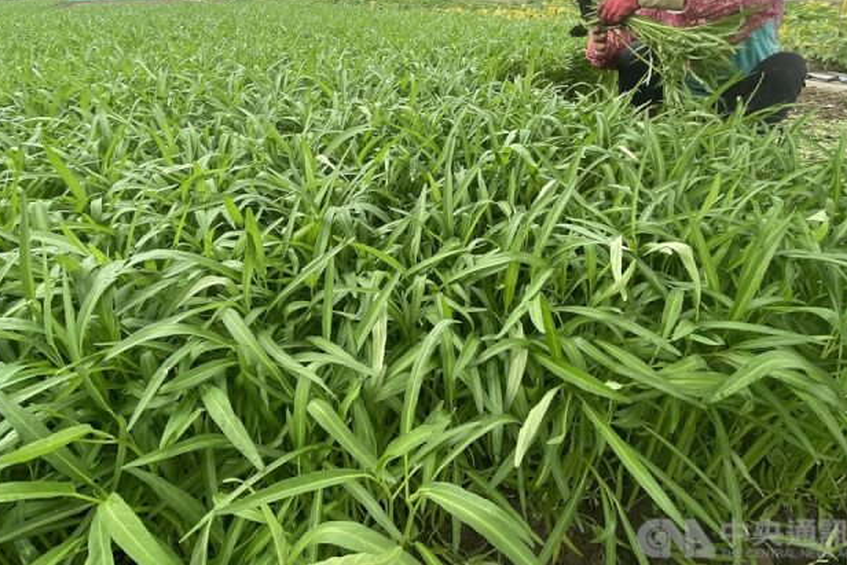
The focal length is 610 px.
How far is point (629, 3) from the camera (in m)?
2.115
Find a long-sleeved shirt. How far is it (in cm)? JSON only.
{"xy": [717, 6], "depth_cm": 201.2}
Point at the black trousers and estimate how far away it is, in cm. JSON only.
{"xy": [750, 88], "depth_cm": 218.2}
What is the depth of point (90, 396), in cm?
99.3
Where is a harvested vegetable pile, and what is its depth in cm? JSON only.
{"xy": [671, 44], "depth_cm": 197.7}
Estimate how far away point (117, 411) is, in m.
0.999
